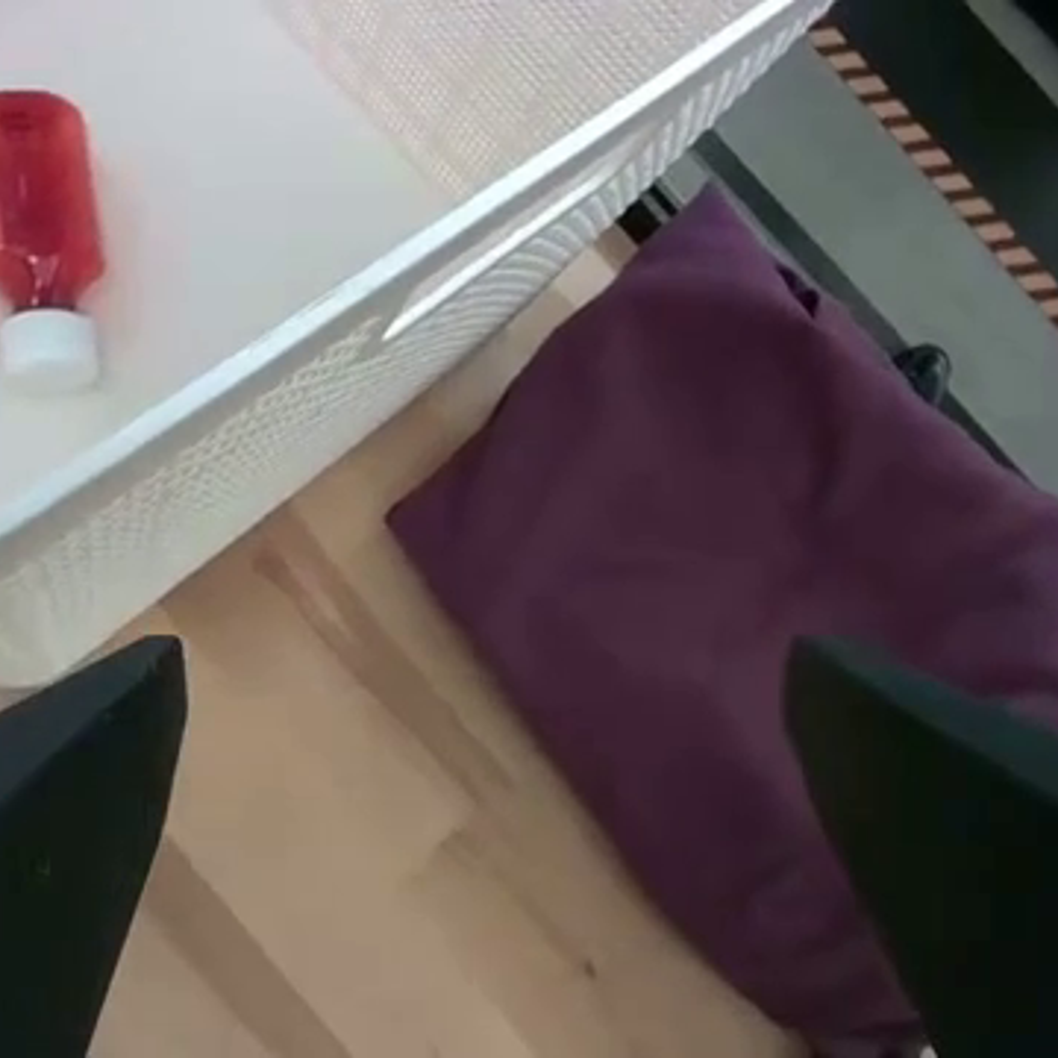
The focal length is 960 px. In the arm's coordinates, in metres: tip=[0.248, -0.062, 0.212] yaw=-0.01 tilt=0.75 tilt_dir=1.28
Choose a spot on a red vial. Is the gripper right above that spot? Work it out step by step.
Red vial: at (36, 260)
Going straight down, the gripper lands at: (286, 817)
Gap right in the picture ≈ -0.097 m
Gap up in the picture ≈ 0.174 m
Picture right, in the arm's axes = (cos(yaw), sin(yaw)) = (cos(-0.01), sin(-0.01)) = (1.000, -0.010)
Picture up, in the arm's axes = (-sin(yaw), cos(yaw)) = (0.010, 1.000)
Move = gap right × picture right + gap up × picture up = -0.097 × (1.000, -0.010) + 0.174 × (0.010, 1.000) = (-0.095, 0.175) m
Goal = tip + move = (0.248, -0.062) + (-0.095, 0.175) = (0.153, 0.113) m
Distance to move = √((-0.095)² + 0.175²) = 0.199 m
Lined up (within 0.02 m)? 0.199 ≥ 0.02, so no
